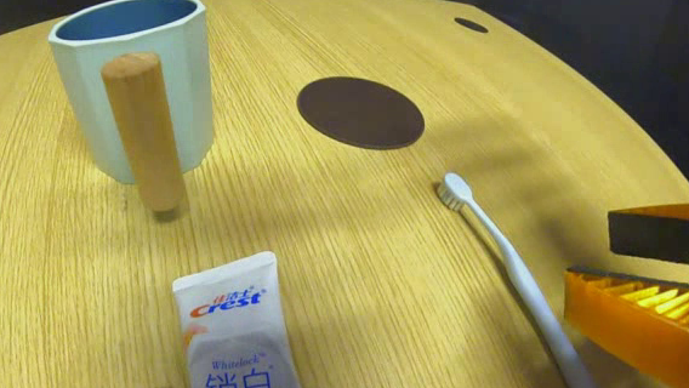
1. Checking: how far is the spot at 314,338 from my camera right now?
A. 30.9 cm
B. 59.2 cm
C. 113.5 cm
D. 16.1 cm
D
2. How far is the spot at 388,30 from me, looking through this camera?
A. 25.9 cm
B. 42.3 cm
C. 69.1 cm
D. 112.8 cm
B
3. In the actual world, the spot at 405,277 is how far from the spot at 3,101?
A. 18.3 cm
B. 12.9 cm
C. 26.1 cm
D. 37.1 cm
D
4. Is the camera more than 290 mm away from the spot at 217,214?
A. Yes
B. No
B
